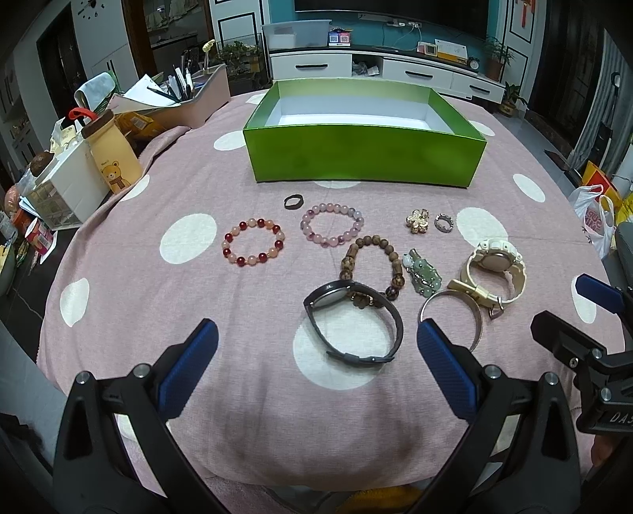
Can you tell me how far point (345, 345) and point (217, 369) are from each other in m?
0.101

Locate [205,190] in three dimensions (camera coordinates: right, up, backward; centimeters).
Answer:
(-14.3, 7.8, -28.4)

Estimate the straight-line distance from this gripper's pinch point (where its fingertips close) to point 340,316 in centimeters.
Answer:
5.9

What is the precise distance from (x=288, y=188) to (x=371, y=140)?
0.356 ft

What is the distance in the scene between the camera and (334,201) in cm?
25.9

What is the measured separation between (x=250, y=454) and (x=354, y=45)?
2226 mm

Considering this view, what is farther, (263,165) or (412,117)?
(412,117)

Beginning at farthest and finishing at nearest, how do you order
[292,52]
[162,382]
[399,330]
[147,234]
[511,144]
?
1. [292,52]
2. [511,144]
3. [147,234]
4. [399,330]
5. [162,382]

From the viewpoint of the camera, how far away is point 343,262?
204mm

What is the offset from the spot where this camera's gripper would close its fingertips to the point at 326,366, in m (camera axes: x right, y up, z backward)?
(0.007, -0.049, -0.031)

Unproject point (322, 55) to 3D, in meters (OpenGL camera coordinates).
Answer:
(0.045, 1.421, -1.354)

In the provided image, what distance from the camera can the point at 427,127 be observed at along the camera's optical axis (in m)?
0.364

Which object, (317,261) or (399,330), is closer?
(399,330)

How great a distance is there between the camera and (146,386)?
0.056 metres

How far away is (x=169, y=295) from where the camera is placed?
197 mm

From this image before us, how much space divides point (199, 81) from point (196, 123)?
0.135 meters

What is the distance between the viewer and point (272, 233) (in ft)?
0.775

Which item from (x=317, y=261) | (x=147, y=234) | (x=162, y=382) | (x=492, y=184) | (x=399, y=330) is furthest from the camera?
(x=492, y=184)

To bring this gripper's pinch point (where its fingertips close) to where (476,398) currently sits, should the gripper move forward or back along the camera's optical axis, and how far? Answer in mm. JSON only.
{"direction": "back", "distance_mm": 76}

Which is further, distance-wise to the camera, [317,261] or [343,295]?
[317,261]

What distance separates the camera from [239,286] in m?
0.202

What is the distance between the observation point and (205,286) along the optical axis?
0.665ft

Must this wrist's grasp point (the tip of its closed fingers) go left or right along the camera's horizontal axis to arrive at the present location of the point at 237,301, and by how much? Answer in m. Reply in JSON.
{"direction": "left", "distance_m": 0.066}

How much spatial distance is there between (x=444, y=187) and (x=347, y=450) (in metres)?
0.297

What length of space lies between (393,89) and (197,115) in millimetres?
381

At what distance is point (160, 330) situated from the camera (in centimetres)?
17.7

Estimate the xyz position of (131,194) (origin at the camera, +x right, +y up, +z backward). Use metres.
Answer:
(-0.293, 0.088, -0.295)
